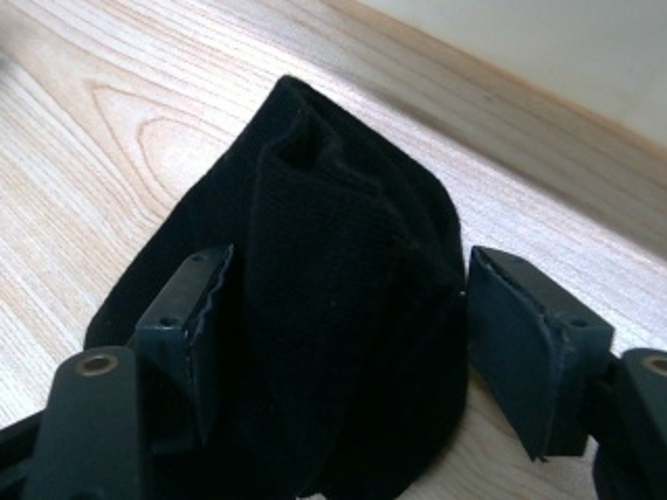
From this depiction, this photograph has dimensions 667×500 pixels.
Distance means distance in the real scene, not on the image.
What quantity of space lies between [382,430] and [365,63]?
102 millimetres

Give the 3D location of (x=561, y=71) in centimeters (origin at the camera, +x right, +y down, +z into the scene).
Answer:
(5.3, -4.2, 10.8)

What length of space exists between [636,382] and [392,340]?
0.124ft

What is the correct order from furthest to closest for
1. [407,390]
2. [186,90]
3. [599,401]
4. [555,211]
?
1. [186,90]
2. [555,211]
3. [407,390]
4. [599,401]

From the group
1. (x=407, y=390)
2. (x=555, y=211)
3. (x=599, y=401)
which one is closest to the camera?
(x=599, y=401)

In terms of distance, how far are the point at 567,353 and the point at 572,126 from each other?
0.074 m

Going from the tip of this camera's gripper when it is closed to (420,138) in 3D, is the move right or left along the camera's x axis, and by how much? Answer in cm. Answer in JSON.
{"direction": "right", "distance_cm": 2.0}

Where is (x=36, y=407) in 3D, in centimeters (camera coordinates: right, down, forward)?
(-9.1, 4.8, 13.3)

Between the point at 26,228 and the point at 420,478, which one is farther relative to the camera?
the point at 26,228

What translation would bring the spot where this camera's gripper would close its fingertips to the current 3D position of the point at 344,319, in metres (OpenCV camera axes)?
(-0.002, 0.004, -0.033)

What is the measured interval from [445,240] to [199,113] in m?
0.090

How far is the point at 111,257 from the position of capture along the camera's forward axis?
13.9cm

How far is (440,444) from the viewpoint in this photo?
9.3 cm

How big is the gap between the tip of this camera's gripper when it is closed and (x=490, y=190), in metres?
0.045

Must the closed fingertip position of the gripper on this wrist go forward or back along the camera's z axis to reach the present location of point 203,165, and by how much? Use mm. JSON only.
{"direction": "forward", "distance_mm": 26}

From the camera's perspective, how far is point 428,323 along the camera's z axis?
0.282 feet

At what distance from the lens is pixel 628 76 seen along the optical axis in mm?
96

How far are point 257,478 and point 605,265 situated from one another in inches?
3.64

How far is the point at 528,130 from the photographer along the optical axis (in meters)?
0.121

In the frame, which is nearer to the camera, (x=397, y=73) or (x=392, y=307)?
(x=392, y=307)

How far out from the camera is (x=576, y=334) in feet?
0.221

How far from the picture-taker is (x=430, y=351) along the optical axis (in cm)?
8.7

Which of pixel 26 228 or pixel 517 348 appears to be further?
pixel 26 228

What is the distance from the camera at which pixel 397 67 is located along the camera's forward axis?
13.2 cm

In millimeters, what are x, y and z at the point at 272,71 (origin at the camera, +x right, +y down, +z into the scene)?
(-19, -56, 141)

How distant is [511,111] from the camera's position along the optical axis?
123 millimetres

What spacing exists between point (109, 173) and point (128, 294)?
0.184 feet
